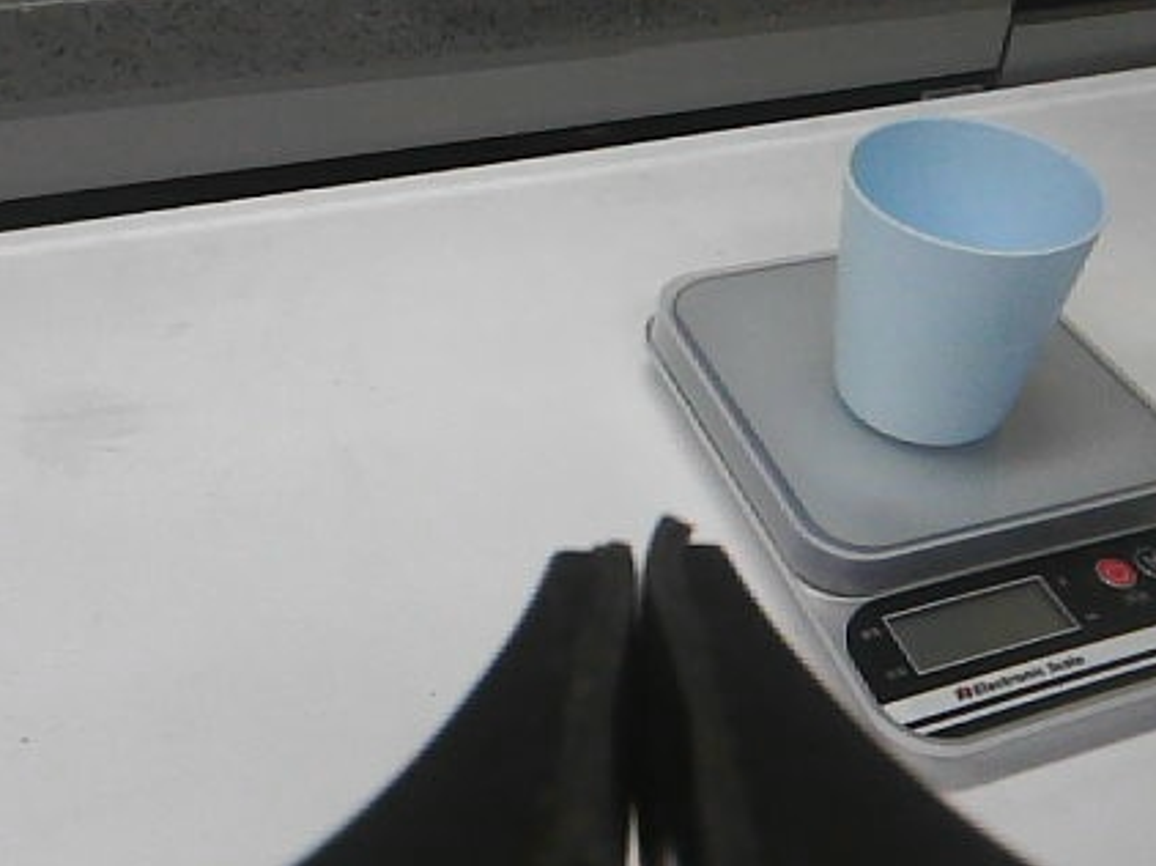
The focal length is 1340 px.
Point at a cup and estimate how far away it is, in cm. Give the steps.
Pixel: (921, 316)
Endpoints: (867, 424), (1005, 129)
Apparent size = sqrt((1005 - 867)^2 + (424 - 129)^2) = 326 px
Real size: about 10.1 cm
Distance = focal length * real size / apparent size = 1340 * 10.1 / 326 = 41.5 cm
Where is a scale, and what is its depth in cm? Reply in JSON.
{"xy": [1045, 576], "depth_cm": 40.2}
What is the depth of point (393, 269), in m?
0.544
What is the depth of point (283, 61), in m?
0.541
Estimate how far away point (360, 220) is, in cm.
57.0
